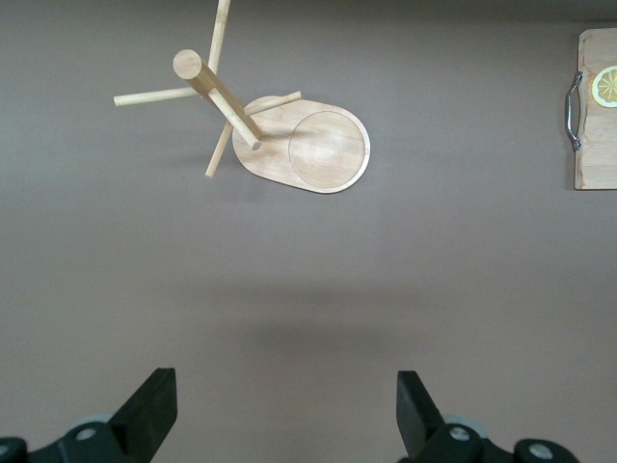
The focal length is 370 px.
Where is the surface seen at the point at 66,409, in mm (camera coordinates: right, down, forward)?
(-423, 299, 638)

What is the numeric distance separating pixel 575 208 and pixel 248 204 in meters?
0.52

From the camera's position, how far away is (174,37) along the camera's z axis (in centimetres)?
58.2

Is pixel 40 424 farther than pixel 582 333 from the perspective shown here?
Yes

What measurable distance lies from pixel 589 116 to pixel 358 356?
1.679 ft

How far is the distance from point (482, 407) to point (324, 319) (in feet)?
0.98

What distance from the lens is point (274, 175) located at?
588 millimetres

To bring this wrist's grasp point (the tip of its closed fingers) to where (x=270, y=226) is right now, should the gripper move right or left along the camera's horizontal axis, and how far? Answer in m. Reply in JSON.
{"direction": "left", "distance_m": 0.055}

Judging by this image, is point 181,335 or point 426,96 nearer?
point 426,96

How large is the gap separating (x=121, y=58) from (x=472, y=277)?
0.66 meters

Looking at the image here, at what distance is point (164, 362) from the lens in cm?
62.5

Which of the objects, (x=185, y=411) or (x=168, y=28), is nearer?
(x=168, y=28)

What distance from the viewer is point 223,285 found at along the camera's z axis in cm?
61.1

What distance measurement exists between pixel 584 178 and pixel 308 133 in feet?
1.40

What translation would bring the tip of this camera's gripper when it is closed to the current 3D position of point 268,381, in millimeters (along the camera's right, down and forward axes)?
(-61, 181, 457)

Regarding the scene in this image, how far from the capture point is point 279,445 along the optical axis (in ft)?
2.07

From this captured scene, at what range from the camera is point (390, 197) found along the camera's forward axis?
591 millimetres

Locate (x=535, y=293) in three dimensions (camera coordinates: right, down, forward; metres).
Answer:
(0.360, 0.093, 0.595)

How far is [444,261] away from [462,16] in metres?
0.38

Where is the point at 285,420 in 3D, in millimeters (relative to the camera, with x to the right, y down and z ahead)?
(-43, 310, 626)

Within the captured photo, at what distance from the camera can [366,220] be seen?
0.59 meters

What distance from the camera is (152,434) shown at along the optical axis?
129 millimetres

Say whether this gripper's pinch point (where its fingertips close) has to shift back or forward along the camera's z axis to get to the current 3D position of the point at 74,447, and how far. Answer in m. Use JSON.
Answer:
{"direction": "back", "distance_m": 0.066}

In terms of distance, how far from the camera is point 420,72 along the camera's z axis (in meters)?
0.57

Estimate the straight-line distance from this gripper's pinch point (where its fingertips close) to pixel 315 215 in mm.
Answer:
444
